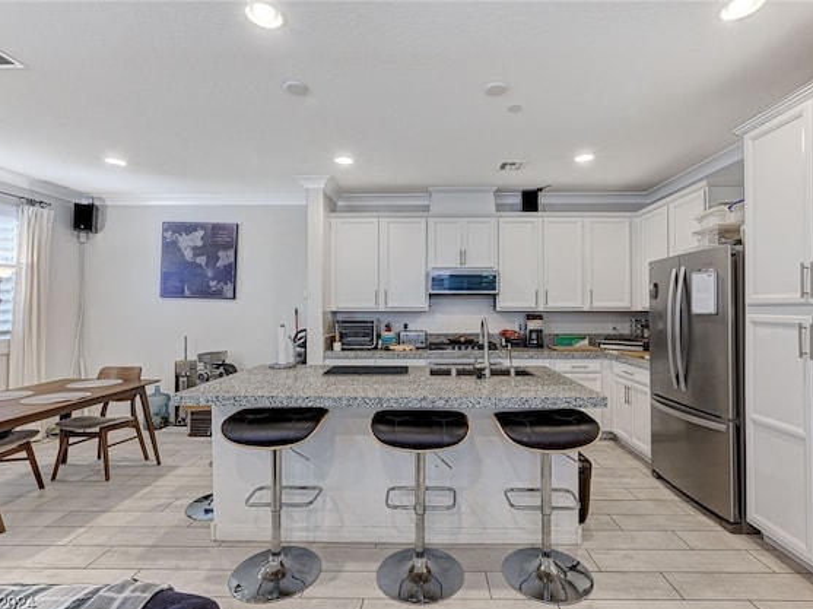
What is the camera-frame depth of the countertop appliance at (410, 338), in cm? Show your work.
Edge pixels: (398, 339), (427, 339)
True span parallel to the image plane ≈ 31.4 cm
Span in pixels = 427 - 398 = 29 px
Focal length ≈ 420 px
Distance = focal length × true span / span in pixels = 420 × 31.4 / 29 = 454.8 cm
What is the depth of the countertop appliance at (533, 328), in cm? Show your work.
Edge pixels: (534, 313), (534, 348)
True span parallel to the image plane ≈ 38.7 cm
Span in pixels = 348 - 313 = 35 px
Distance = focal length × true span / span in pixels = 420 × 38.7 / 35 = 464.4 cm
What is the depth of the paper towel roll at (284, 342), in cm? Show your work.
Edge pixels: (284, 322), (283, 366)
True span parallel to the image plane ≈ 30.4 cm
Span in pixels = √((284 - 283)² + (366 - 322)²) = 44 px
Distance = focal length × true span / span in pixels = 420 × 30.4 / 44 = 290.2 cm
